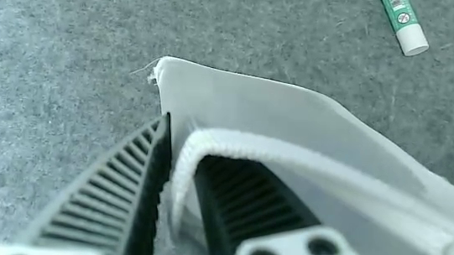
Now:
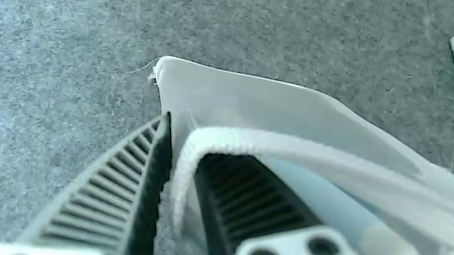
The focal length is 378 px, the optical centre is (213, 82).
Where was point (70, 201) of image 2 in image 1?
on the gripper
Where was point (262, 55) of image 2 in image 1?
[193, 32]
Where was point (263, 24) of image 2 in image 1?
[188, 1]
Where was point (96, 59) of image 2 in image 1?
[23, 71]
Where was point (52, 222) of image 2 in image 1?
on the gripper
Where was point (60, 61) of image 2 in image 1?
out of view
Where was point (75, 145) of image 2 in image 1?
[16, 161]
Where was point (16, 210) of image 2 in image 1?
out of view
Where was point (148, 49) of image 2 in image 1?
[76, 50]
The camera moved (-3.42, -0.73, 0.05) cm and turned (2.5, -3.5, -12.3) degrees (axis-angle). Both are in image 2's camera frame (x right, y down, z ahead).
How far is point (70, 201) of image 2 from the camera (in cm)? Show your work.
Same point in image 1: it moves with the camera, so can't triangulate
Depth by eye ≈ 9.2 cm
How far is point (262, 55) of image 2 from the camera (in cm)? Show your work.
Same point in image 1: (193, 32)
Lens distortion: small
With the camera's turn undone = (193, 32) rotated by (-2.5, 3.5, 12.3) degrees = (225, 48)
Shift in x = 225 - 262 = -37 px
Pixels from centre = 225 - 213 = 12 px
Depth = (focal length × move right - pixels from centre × move ahead) / shift = (378 × (-3.42) - 12 × 0.05) / (-37) = (-1292.76 - 0.6) / (-37) = -1293.36 / (-37) = 35.0 cm
